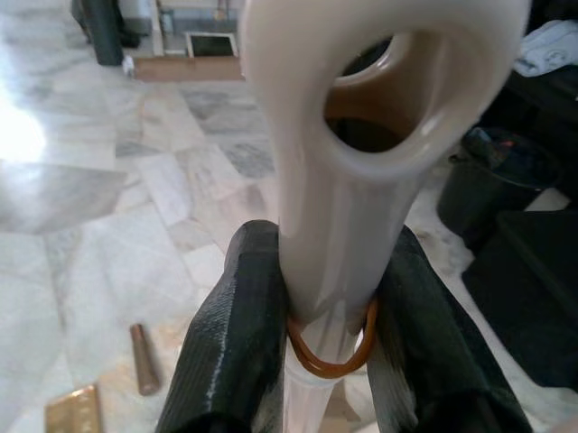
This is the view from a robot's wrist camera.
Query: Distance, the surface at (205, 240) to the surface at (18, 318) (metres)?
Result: I'd say 0.485 m.
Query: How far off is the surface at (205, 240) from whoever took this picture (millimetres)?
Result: 1105 mm.
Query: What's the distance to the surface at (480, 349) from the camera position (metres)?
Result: Roughly 0.065 m.
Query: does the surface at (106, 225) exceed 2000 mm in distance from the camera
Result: No.
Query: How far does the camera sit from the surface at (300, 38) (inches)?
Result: The camera is 2.4 in from the surface at (300, 38).
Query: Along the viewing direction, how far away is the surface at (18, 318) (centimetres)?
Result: Looks like 87.5 cm.
